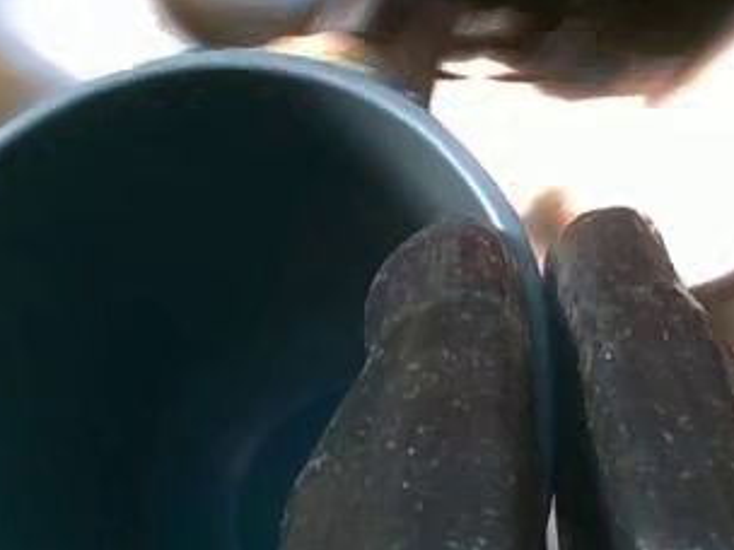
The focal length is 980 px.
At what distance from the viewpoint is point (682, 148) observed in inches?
18.34

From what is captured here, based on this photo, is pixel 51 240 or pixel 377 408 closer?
pixel 377 408

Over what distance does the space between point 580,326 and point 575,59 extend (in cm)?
43.4

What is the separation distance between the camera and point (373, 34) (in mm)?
452

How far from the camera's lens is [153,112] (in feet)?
0.335

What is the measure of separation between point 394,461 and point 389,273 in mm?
27

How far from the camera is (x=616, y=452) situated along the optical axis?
0.055 metres

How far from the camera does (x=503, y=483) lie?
2.05 inches

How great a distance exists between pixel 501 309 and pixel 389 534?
2.1 cm

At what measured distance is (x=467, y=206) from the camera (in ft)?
0.298

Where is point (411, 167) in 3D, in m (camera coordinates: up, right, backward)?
(0.011, 0.005, -0.100)

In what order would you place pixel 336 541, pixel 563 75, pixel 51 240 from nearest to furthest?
1. pixel 336 541
2. pixel 51 240
3. pixel 563 75

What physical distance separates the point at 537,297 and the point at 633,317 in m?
0.014

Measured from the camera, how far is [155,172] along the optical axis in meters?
0.110

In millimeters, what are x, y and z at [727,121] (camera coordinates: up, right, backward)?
(74, 174, -453)

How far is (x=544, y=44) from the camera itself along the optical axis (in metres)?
0.478

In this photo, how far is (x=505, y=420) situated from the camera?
0.183 ft

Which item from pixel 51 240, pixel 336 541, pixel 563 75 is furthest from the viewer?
pixel 563 75

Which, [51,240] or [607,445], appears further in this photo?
[51,240]

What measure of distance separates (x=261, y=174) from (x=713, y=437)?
0.069 meters

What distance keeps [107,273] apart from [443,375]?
71mm

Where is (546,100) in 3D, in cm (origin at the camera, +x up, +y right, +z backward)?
(9.3, 9.6, -50.9)
